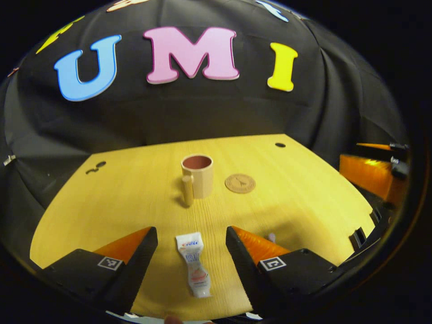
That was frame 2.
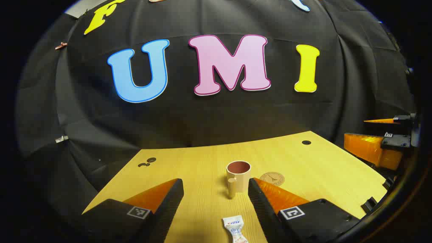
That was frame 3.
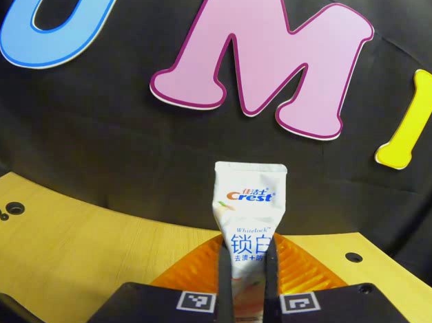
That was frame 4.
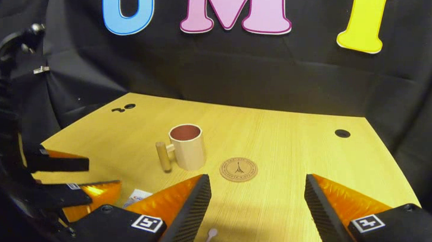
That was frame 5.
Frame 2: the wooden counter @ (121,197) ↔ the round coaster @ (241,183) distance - 0.355 m
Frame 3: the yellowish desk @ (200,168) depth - 0.543 m
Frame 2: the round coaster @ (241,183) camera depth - 0.415 m
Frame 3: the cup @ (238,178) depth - 0.359 m
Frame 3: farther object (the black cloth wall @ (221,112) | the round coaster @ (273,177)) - The black cloth wall
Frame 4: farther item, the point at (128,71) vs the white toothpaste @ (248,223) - The point at (128,71)
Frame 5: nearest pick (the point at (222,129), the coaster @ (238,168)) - The coaster @ (238,168)
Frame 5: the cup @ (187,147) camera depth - 0.409 m
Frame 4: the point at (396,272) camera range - 0.376 m
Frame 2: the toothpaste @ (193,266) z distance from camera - 0.193 m
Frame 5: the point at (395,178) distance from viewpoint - 0.290 m
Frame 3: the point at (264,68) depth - 0.552 m
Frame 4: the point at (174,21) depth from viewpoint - 0.267 m
